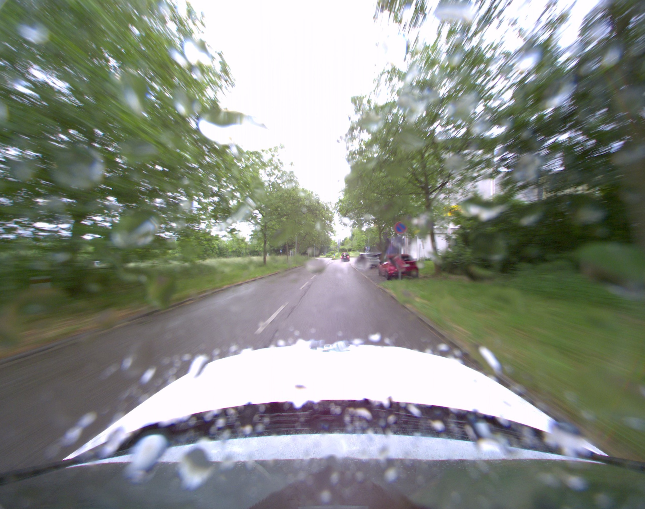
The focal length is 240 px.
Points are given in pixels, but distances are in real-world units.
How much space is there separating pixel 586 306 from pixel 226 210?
16487 millimetres

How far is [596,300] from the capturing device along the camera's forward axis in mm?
5443

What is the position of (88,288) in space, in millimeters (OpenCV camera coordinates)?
(-7956, 1169, 8068)

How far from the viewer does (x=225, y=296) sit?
9.03m

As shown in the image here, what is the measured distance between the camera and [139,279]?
8679 mm

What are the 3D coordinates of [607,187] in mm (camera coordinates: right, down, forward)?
(12356, -2847, 10643)

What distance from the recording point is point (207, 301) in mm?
8454

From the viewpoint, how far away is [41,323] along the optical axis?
201 inches

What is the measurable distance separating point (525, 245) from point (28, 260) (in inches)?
763

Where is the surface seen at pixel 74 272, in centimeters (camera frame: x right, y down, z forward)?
(-766, 58, 731)

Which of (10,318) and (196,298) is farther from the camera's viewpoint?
(196,298)

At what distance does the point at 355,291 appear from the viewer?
9.74 meters

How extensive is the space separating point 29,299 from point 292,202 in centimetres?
2025

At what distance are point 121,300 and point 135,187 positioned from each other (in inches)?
137

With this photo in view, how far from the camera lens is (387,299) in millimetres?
7900

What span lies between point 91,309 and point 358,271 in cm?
1656

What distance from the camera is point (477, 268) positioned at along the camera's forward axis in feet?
49.6

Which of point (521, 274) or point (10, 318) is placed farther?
point (521, 274)

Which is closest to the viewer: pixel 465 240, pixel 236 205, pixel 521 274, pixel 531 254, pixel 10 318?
pixel 10 318

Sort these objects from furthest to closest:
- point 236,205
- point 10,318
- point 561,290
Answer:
point 236,205, point 561,290, point 10,318

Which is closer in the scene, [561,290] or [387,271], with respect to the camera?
[561,290]

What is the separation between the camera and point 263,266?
25459 mm

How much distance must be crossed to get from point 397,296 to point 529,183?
31.7 feet
